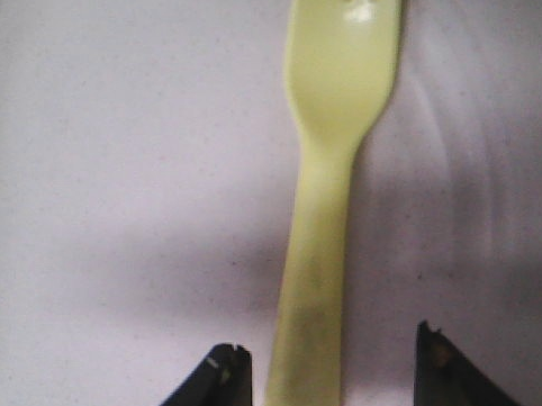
Q: what's the in-plane offset to the plate at pixel x=132, y=142 from the tool tip's line
A: 5.2 cm left and 4.1 cm up in the end effector's frame.
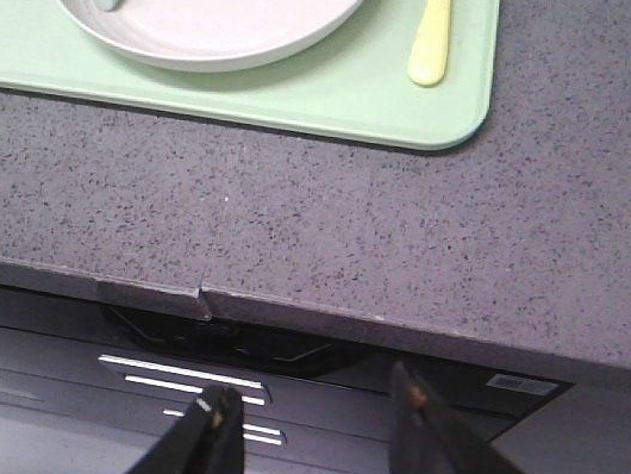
Q: what's the in-plane offset to the light-green tray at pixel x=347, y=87 from the tool tip's line
A: 2.3 cm right and 4.5 cm up in the end effector's frame.
